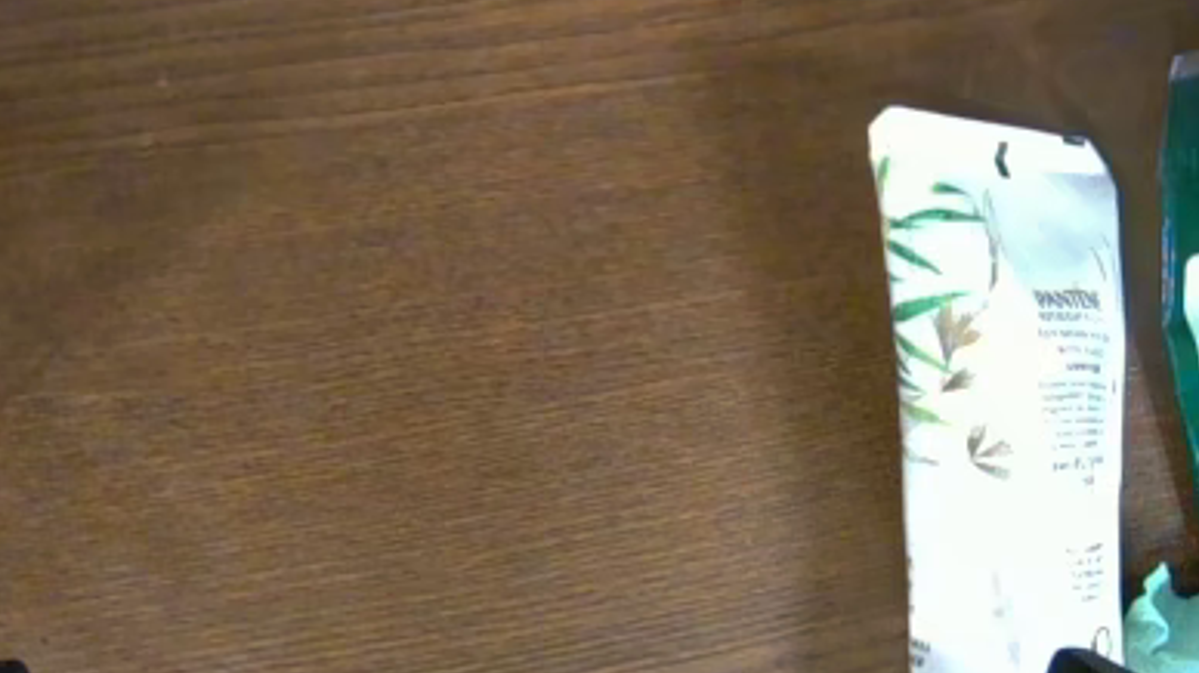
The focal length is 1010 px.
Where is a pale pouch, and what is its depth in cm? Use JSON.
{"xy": [993, 189], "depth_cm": 20.3}
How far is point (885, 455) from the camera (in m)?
0.235
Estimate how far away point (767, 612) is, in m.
0.234
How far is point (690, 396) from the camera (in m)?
0.237
